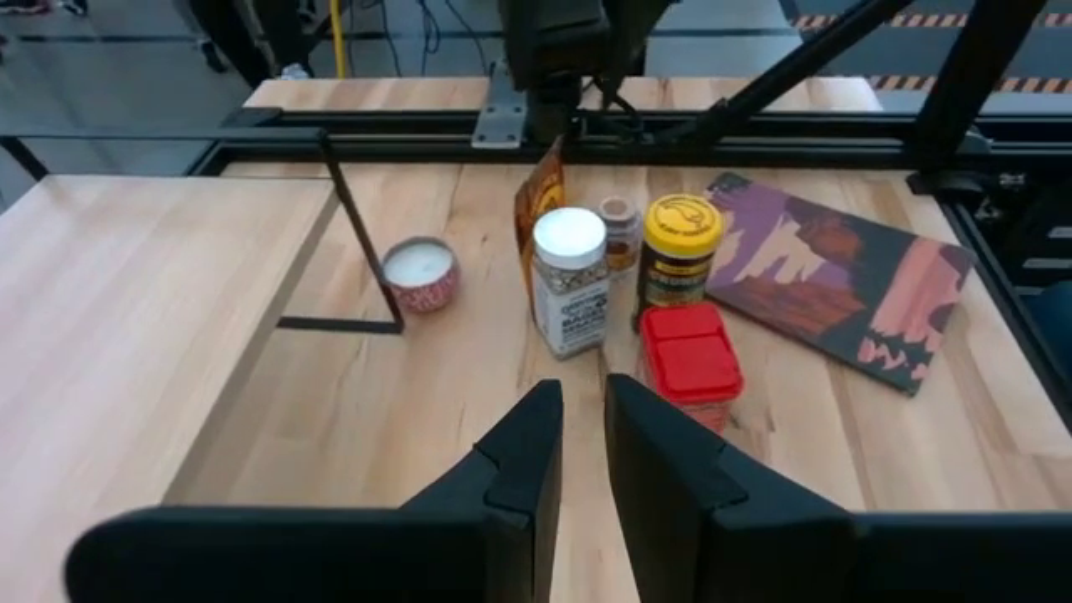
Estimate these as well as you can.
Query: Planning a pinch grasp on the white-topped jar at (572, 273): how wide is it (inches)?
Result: Around 1.9 inches, I'd say.
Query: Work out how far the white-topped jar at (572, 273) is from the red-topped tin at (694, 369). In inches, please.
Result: About 3.7 inches apart.
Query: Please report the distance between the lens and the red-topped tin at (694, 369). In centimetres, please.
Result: Approximately 29.8 centimetres.
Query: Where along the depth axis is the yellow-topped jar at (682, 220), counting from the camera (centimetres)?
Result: About 33.6 centimetres from the camera.
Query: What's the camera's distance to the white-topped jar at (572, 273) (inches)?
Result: 13.4 inches.
